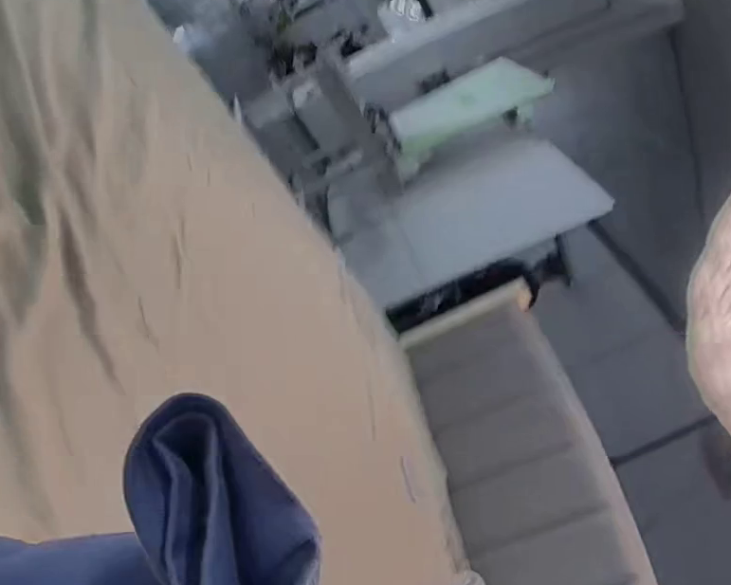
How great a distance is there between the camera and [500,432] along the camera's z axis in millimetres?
1170

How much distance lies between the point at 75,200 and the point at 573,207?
10.436 ft

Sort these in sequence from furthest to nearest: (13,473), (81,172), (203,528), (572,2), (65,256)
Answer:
(572,2) > (81,172) > (65,256) > (13,473) > (203,528)

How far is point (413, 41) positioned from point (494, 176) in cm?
290.0

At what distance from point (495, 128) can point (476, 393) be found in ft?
11.70

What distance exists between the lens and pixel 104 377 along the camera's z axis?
27.1cm

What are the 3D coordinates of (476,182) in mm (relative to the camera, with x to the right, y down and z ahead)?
(796, -789, 3811)

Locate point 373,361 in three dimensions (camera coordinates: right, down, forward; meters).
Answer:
(0.016, 0.131, 1.030)

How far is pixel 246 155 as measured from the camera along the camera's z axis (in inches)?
34.94

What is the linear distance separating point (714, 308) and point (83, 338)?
159.8 cm

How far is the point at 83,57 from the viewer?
1.472 feet

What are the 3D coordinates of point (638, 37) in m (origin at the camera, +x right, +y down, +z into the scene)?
(3.496, -3.278, 5.953)

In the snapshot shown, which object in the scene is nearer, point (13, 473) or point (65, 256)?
point (13, 473)

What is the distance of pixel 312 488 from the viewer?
0.48m

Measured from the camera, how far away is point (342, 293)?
1074mm

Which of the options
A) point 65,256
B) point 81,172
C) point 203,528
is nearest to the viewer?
point 203,528

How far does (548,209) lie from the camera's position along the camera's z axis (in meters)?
3.21

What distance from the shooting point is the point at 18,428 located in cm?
19.4

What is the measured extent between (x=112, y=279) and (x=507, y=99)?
4.25 metres

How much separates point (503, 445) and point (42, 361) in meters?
1.07

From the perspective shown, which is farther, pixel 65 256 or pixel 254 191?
pixel 254 191

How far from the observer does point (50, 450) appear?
0.21 metres

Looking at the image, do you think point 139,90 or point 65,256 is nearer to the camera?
point 65,256
